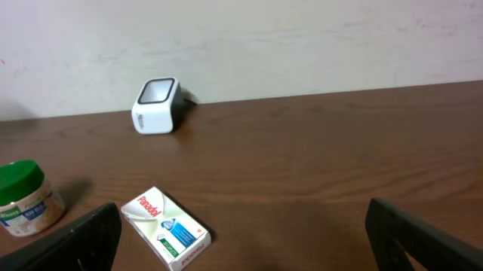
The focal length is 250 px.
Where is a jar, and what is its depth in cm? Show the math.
Pixel: (32, 205)
Endpoints: (32, 160), (32, 234)
Size in the image = 234 − 160 = 74 px
Actual size ≈ 9.6 cm
Distance = focal length × actual size ÷ size in the image = 250 × 9.6 ÷ 74 = 32.4 cm
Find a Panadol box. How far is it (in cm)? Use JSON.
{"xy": [175, 235], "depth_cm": 26.2}
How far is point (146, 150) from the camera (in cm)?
47.1
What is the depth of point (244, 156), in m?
0.41
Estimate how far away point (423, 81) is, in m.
0.54
